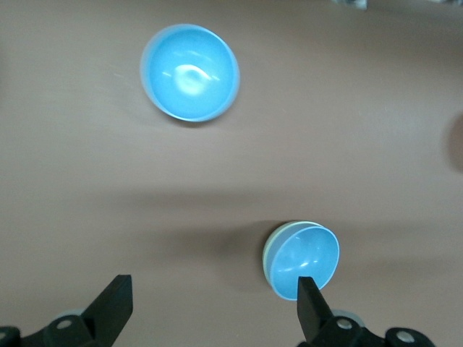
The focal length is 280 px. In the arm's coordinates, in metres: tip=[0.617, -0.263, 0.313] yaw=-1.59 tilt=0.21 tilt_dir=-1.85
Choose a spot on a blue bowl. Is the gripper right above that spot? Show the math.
Blue bowl: at (189, 66)
Going straight down, the gripper lands at: (189, 188)
Error right in the image ≈ 0.008 m
Error up in the image ≈ 0.195 m
Image right, in the arm's axes = (cos(yaw), sin(yaw)) = (cos(-1.59), sin(-1.59)) = (-0.019, -1.000)
Image up, in the arm's axes = (-sin(yaw), cos(yaw)) = (1.000, -0.019)
Move = error right · image right + error up · image up = 0.008 · (-0.019, -1.000) + 0.195 · (1.000, -0.019) = (0.195, -0.012) m
New position = tip + move = (0.617, -0.263) + (0.195, -0.012) = (0.812, -0.275) m
Length of the move = √(0.195² + (-0.012)²) = 0.195 m
Lined up (within 0.02 m)? 0.195 ≥ 0.02, so no
